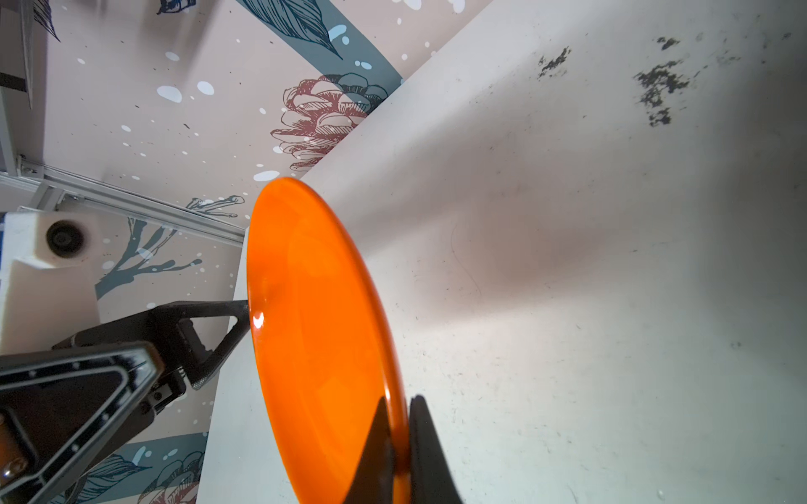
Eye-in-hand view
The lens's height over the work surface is 0.231 m.
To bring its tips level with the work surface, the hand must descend 0.153 m.
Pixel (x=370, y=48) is 0.057 m above the work surface.
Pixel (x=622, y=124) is 0.000 m above the work surface.
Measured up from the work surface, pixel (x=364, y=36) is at 0.073 m.
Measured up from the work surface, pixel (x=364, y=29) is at 0.078 m.
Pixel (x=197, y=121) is 0.190 m above the work surface.
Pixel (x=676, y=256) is 0.000 m above the work surface.
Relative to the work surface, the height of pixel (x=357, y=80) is 0.041 m.
